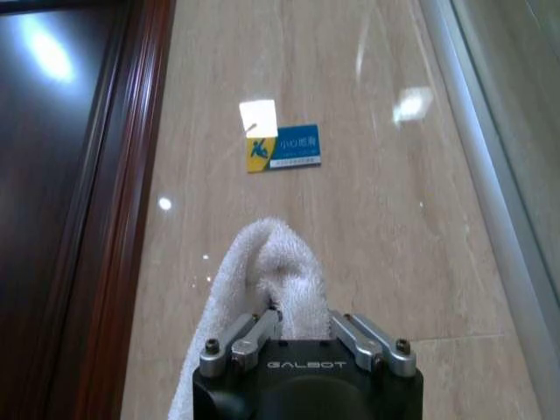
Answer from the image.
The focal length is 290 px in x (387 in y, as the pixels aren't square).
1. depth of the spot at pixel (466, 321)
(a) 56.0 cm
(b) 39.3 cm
b
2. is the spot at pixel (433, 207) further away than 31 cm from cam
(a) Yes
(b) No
a
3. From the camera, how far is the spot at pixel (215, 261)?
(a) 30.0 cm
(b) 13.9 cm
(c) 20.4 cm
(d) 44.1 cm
d
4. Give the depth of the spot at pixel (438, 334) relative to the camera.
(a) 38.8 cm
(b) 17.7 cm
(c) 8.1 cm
a
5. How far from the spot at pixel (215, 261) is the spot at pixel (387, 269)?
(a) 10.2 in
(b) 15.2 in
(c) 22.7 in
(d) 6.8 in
a
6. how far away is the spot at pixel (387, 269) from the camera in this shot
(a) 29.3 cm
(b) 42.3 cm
b
